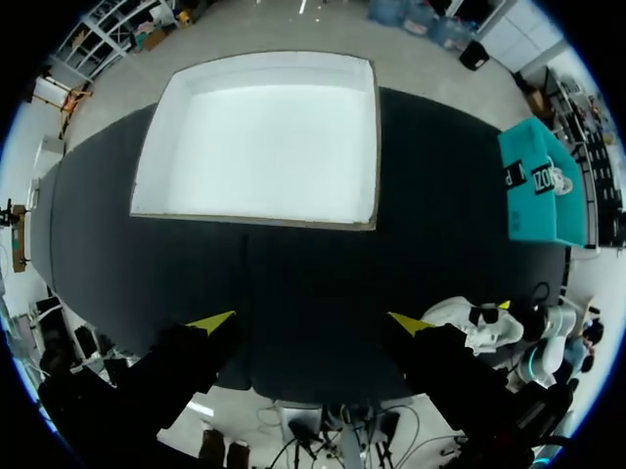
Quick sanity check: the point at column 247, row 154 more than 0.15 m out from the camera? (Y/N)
Y.

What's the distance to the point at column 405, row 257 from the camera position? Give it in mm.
342 mm.

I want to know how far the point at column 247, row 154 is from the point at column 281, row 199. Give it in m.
0.106 m.

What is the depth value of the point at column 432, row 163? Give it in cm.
33.6 cm.

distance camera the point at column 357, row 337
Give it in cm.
34.8 cm.

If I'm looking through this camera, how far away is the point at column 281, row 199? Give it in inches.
13.2 in.

